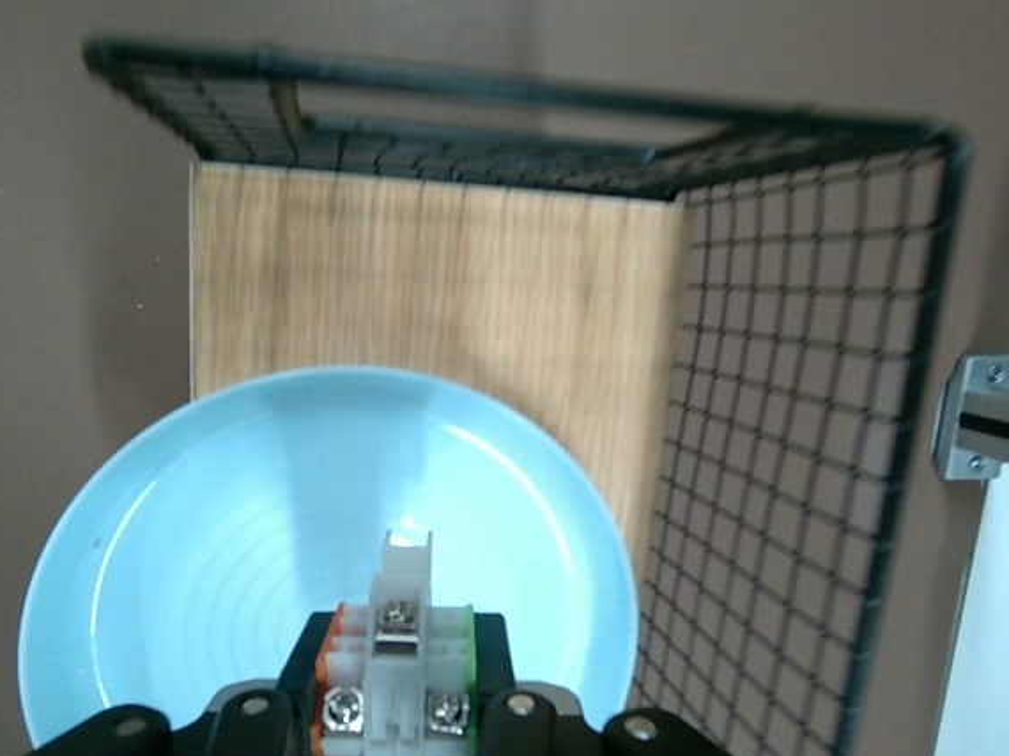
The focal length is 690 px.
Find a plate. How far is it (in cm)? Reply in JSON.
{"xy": [239, 517], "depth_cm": 21.1}
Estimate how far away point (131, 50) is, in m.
0.11
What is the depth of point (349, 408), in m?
0.20
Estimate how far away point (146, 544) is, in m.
0.21
